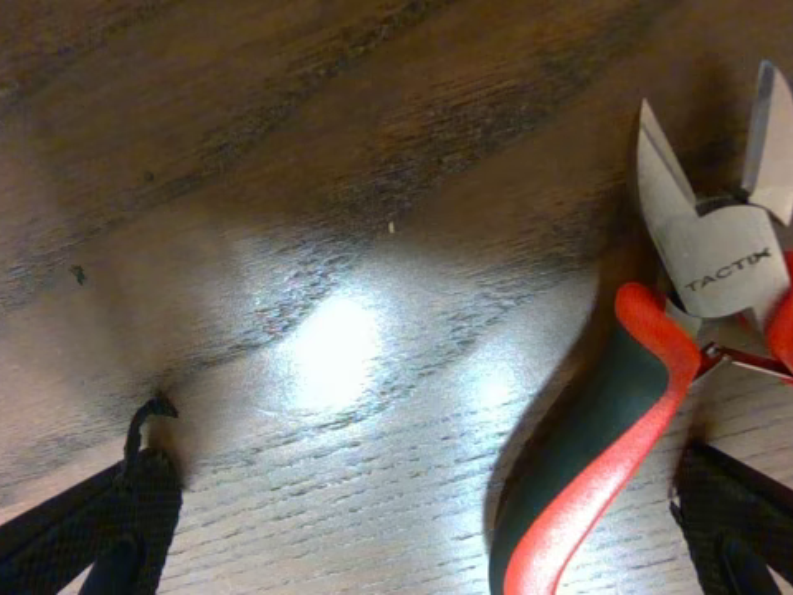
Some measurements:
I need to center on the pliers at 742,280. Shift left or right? right
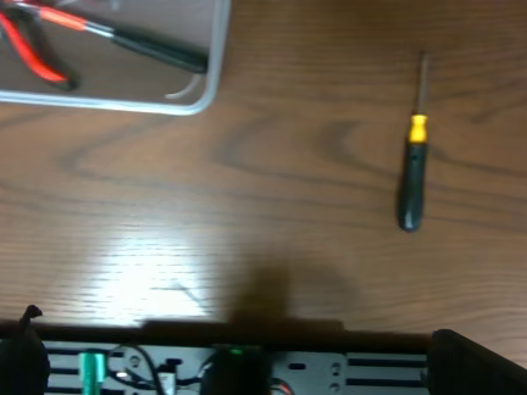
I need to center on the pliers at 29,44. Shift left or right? left
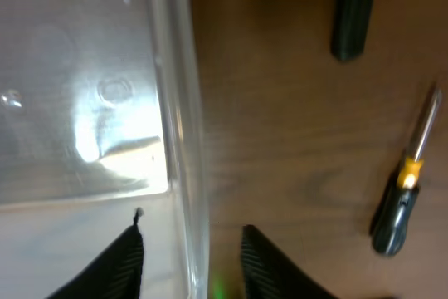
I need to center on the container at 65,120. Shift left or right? left
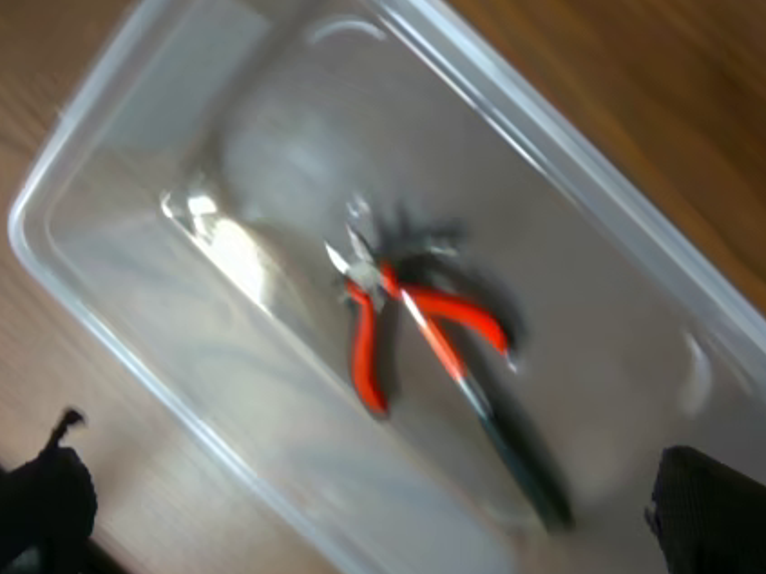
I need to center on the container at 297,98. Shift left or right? left
